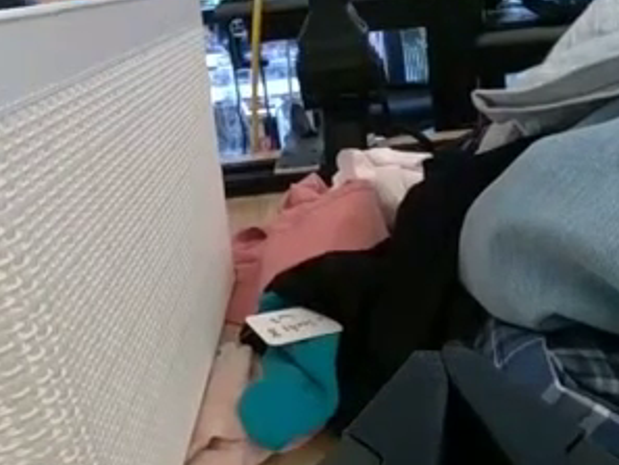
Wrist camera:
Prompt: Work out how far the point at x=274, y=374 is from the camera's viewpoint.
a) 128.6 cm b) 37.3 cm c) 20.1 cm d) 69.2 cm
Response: b) 37.3 cm

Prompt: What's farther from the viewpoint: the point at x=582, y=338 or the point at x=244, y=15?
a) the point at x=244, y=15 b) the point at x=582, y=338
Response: a) the point at x=244, y=15

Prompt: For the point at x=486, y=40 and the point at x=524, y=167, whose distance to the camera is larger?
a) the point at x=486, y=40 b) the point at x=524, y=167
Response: a) the point at x=486, y=40

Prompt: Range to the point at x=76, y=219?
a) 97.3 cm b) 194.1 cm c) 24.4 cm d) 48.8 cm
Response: c) 24.4 cm

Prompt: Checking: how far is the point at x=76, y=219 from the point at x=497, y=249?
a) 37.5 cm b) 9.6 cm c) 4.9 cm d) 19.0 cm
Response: d) 19.0 cm

